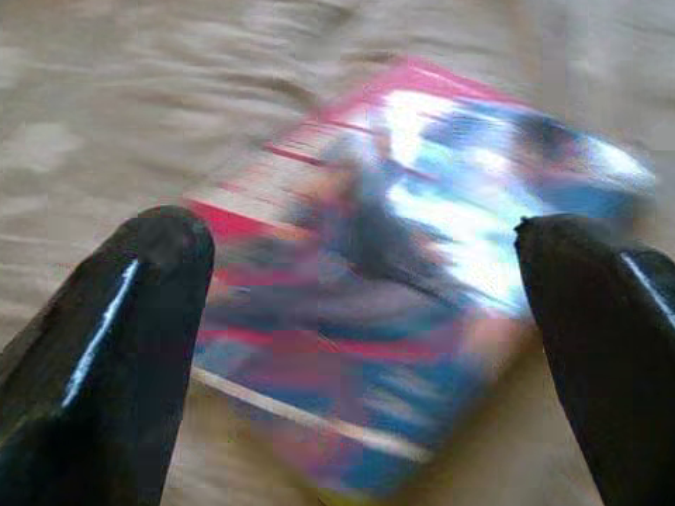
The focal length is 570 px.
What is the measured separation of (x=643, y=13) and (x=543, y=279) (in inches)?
13.32

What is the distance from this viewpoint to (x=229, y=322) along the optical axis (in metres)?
0.203

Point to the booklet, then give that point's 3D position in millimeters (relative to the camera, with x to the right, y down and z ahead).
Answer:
[405, 269], at (25, 6, 211)

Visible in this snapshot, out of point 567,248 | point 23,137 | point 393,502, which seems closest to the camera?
point 567,248

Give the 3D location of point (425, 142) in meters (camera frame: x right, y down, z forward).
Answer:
(0.041, -0.051, 0.259)

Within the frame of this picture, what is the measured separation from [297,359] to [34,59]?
0.897 feet

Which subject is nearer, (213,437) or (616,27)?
(213,437)

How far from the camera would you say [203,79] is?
32.1cm

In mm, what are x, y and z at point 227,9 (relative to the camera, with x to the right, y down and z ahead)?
(-74, -162, 370)

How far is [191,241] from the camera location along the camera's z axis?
9.0 centimetres

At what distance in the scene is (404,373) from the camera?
0.182 m

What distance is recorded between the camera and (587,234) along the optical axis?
0.264ft

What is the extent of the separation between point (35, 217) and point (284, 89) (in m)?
0.140

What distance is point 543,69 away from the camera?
0.308 m

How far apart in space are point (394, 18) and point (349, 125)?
0.408 feet

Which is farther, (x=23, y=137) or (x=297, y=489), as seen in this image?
(x=23, y=137)

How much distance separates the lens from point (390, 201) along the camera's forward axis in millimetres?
235

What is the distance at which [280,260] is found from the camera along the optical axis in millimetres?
219
